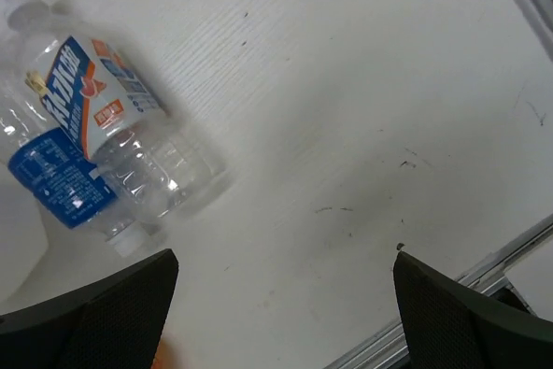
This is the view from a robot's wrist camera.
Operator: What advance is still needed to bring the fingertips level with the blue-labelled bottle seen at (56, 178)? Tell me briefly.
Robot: About 11.6 cm along the axis.
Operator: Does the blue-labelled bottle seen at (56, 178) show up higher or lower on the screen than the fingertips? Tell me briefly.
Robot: In the photo, the blue-labelled bottle seen at (56, 178) appears higher than the fingertips.
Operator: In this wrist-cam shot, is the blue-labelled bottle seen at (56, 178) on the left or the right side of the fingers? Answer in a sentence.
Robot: Pretty sure it's left.
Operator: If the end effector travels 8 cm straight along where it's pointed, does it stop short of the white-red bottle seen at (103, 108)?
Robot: Yes.
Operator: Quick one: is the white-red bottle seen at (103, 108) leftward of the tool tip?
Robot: Yes.
